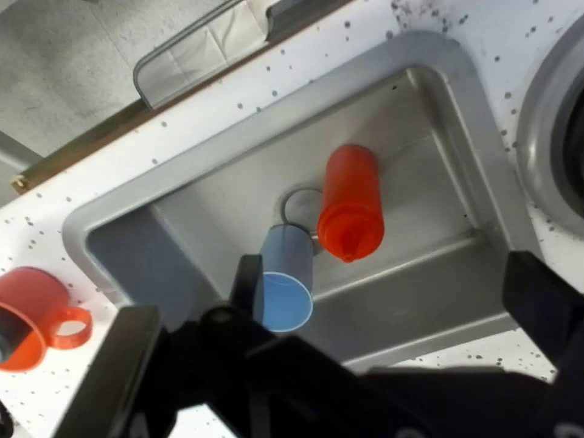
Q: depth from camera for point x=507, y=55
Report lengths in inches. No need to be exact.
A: 8
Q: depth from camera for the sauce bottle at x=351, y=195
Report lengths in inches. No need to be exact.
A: 10
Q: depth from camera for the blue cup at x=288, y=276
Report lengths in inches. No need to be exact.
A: 11
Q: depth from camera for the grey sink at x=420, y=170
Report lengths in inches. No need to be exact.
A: 12
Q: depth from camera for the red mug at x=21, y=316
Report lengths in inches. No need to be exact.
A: 10
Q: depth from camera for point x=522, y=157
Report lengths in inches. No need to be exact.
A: 8
